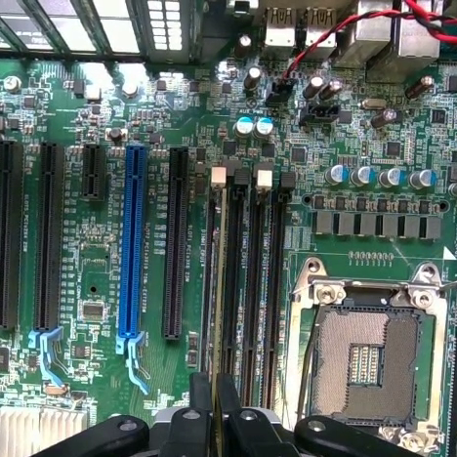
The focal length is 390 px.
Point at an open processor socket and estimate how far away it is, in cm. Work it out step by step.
Location: (372, 361)
Opposite edges: (287, 349), (444, 359)
Span in pixels = √((444 - 287)² + (359 - 349)²) = 157 px
True span ≈ 7.8 cm
Depth = focal length × true span / span in pixels = 390 × 7.8 / 157 = 19.4 cm
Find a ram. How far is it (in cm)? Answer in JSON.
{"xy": [213, 292], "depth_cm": 19.0}
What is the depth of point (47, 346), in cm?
17.9
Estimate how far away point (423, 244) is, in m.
0.188
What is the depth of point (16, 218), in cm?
18.8
